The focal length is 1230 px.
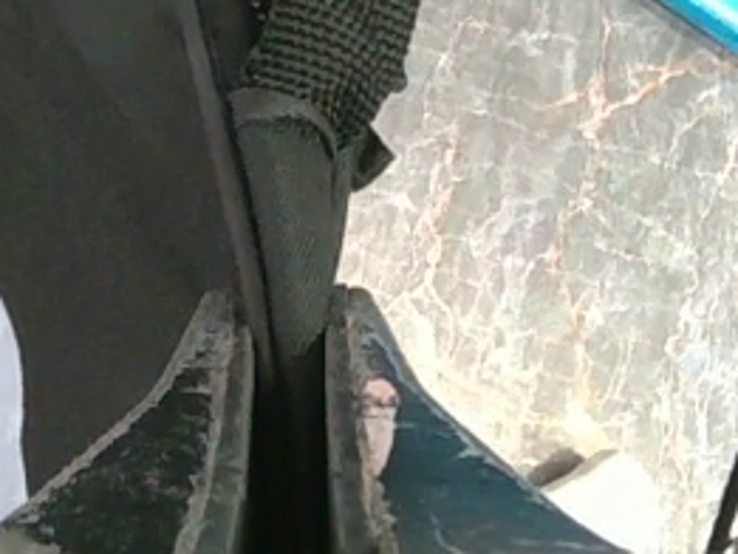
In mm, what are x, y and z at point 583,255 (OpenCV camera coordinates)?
(74, -8, 435)

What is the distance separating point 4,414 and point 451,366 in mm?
216

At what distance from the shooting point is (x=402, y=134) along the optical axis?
41.5 cm

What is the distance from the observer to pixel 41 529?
0.080 metres

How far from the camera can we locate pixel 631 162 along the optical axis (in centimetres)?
44.8

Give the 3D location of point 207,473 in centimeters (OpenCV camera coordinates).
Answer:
(-1.2, 1.4, 9.1)

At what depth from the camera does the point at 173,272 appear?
0.162 metres

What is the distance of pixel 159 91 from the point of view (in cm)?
15.4

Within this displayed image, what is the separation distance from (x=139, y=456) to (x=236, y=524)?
0.048 feet

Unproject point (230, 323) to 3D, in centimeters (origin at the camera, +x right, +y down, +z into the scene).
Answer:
(-1.5, 0.5, 12.7)

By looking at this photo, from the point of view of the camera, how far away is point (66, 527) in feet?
0.261

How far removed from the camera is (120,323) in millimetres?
177

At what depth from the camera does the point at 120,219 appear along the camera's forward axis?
0.558ft

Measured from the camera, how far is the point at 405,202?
412 mm

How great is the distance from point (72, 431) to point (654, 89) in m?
0.318

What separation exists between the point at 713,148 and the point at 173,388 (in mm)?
387
